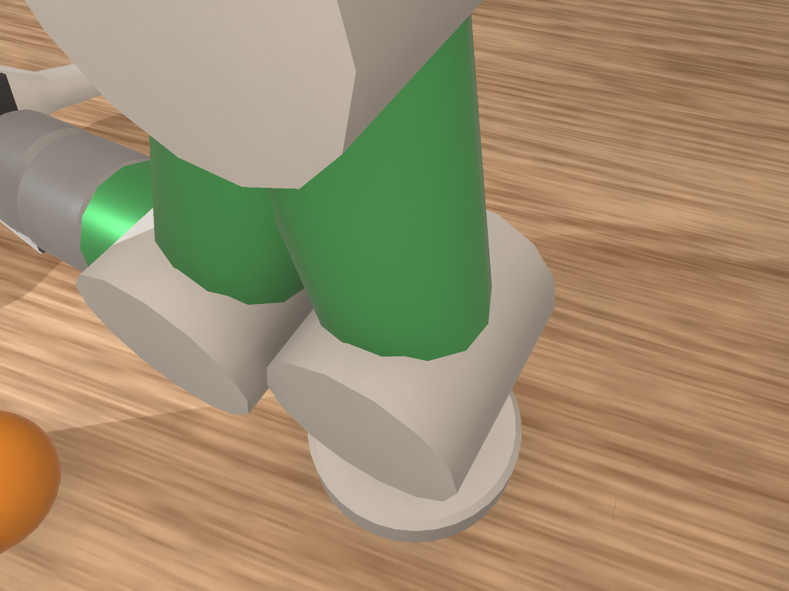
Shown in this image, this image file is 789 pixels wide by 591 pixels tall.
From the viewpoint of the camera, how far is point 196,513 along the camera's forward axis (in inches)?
14.14

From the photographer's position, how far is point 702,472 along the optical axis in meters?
0.368

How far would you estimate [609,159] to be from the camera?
1.720 feet

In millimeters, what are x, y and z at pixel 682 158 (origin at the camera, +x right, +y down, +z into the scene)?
(249, -119, 524)

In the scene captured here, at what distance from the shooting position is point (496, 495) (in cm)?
33.2

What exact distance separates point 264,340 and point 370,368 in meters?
0.059

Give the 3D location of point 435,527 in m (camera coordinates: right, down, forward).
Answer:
(0.022, 0.124, 0.322)

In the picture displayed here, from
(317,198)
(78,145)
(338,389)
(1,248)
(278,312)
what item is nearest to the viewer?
(317,198)

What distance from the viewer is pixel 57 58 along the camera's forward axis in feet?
2.037

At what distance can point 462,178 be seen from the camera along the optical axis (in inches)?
7.18

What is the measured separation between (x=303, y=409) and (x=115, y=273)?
97mm

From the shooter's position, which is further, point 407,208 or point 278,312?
point 278,312

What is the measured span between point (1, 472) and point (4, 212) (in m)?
0.151

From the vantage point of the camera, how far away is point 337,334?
231mm

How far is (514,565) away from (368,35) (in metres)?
0.316

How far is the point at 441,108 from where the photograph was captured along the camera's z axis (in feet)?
0.521

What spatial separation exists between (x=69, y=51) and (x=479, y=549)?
312 millimetres

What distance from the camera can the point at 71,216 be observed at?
0.985 ft

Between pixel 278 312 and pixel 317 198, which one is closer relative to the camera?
pixel 317 198

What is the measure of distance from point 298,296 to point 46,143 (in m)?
0.178

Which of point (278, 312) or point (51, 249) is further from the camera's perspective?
point (51, 249)

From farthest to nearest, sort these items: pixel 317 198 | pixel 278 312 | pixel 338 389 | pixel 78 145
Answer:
pixel 78 145
pixel 278 312
pixel 338 389
pixel 317 198

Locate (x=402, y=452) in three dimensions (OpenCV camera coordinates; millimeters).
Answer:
(3, 64, 244)
